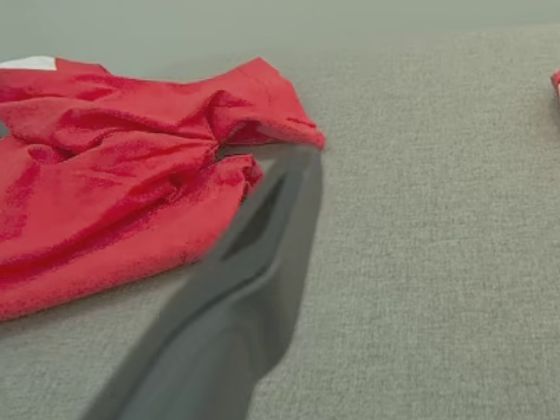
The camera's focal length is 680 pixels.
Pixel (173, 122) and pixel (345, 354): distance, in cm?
They're about 17.3 centimetres apart.
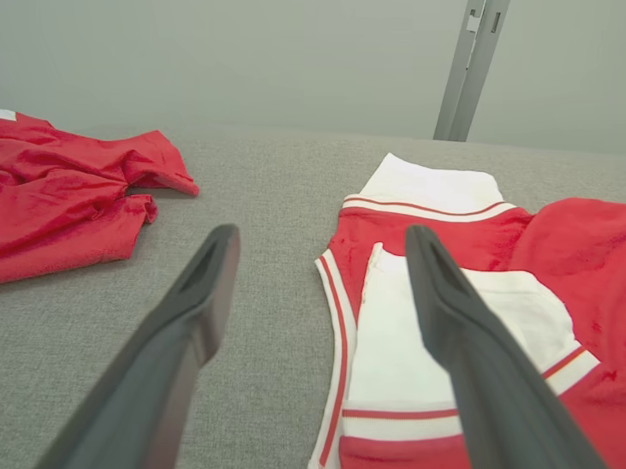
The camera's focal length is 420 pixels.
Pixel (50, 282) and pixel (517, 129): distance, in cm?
They're about 88.1 centimetres apart.
